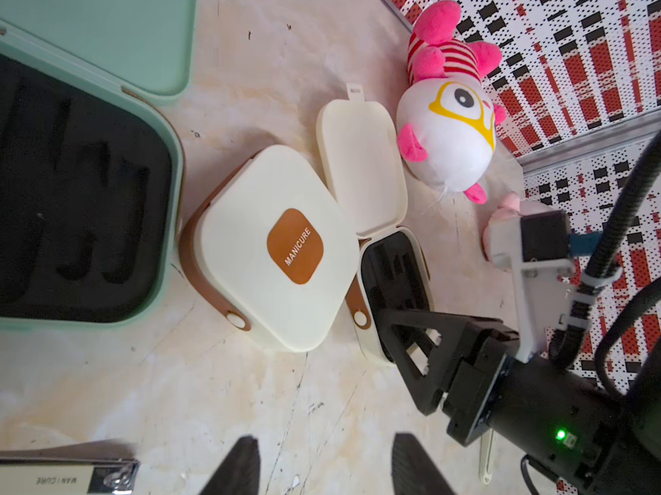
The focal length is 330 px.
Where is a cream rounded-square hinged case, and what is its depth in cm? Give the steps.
Pixel: (268, 247)
Endpoints: (214, 190), (339, 307)
Span in pixels = √((339 - 214)² + (307 - 190)²) = 171 px
True span ≈ 10.5 cm
Depth = focal length · true span / span in pixels = 330 · 10.5 / 171 = 20.3 cm
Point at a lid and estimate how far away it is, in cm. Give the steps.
Pixel: (363, 169)
Endpoints: (348, 99), (377, 231)
Span in pixels = √((377 - 348)² + (231 - 99)²) = 135 px
True span ≈ 11.6 cm
Depth = focal length · true span / span in pixels = 330 · 11.6 / 135 = 28.4 cm
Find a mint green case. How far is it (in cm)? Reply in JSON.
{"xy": [105, 32], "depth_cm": 16.4}
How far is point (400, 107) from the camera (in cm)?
33.3
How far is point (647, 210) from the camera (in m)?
0.611
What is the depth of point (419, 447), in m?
0.085
